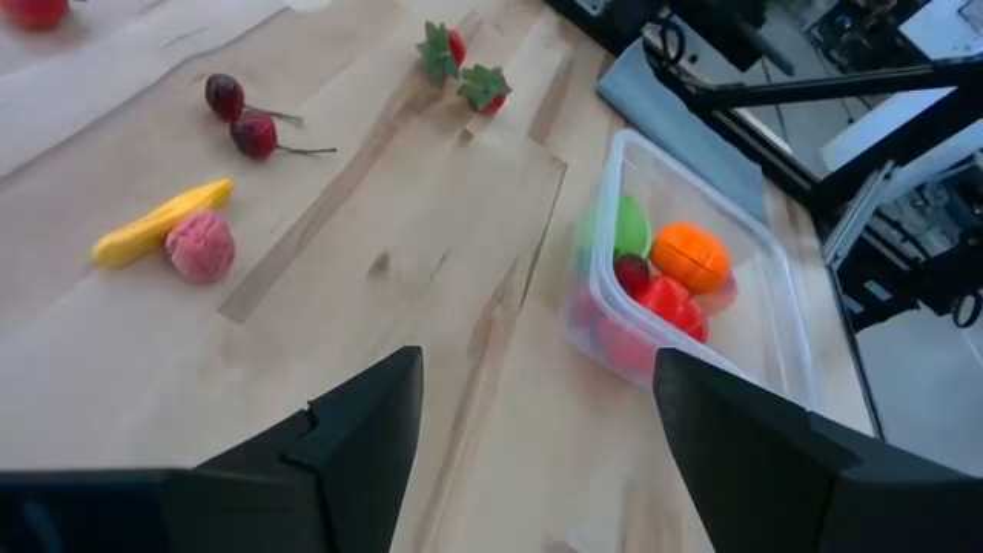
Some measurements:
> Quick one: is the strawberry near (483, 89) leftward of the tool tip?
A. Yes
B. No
A. Yes
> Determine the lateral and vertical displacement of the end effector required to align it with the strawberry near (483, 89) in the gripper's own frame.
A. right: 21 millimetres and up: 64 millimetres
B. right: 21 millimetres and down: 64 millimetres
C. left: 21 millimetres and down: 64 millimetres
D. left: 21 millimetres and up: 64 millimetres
D. left: 21 millimetres and up: 64 millimetres
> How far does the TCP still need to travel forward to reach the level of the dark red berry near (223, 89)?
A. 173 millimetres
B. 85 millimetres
A. 173 millimetres
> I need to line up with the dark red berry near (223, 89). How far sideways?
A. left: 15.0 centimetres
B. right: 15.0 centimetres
A. left: 15.0 centimetres
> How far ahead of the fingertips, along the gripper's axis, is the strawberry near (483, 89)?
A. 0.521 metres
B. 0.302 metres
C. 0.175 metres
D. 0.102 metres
B. 0.302 metres
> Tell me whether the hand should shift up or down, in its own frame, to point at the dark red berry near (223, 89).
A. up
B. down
A. up
